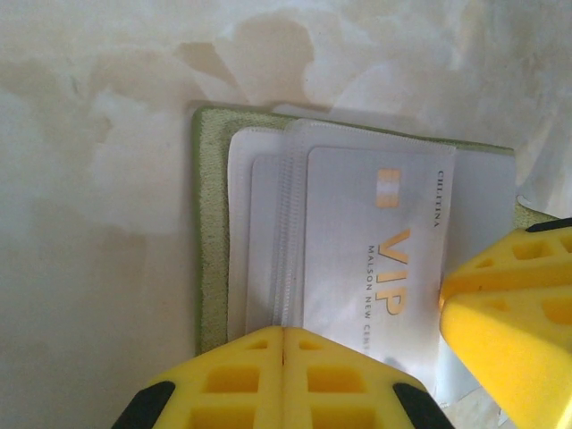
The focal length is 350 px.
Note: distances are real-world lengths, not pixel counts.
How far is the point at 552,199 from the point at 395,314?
15.9cm

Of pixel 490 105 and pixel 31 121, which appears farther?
pixel 490 105

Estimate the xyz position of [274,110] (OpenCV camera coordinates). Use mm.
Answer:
(-1, -29, 96)

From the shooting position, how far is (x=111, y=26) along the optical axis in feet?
0.24

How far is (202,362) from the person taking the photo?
71 mm

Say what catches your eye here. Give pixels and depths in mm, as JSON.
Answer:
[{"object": "open card holder", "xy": [207, 232], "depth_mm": 86}, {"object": "pale credit card", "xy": [375, 250], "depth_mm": 104}]

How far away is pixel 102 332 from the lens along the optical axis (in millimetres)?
76

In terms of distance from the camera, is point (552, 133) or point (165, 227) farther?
point (552, 133)

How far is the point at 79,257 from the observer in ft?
0.24

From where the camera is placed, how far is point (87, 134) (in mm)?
72

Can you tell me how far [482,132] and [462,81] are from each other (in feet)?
0.09

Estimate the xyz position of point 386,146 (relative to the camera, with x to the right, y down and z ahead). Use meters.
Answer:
(0.032, -0.021, 0.104)

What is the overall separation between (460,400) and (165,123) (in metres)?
0.17

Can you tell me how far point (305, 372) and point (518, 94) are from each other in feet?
0.58

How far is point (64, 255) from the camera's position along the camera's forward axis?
0.07 metres

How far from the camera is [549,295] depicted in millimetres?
89

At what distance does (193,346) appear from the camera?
88 millimetres

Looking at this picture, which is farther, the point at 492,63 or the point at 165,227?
the point at 492,63
